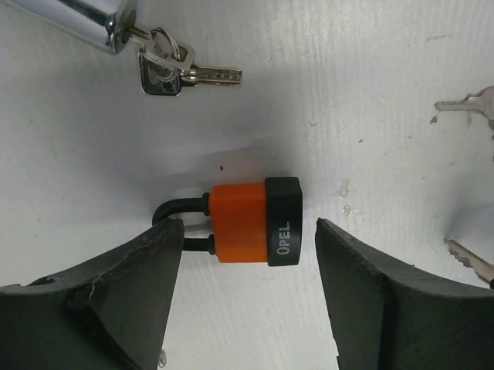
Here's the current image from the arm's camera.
The thin silver key at column 481, row 102 closer than 6.1 centimetres to the fingertips?
No
